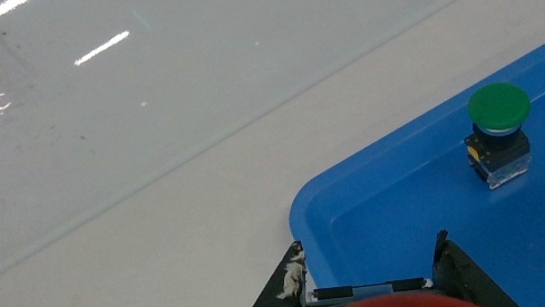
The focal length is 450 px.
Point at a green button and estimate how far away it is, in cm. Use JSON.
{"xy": [499, 106], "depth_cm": 28.4}
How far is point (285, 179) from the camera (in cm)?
40.0
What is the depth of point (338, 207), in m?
0.354
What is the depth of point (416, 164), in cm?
36.0
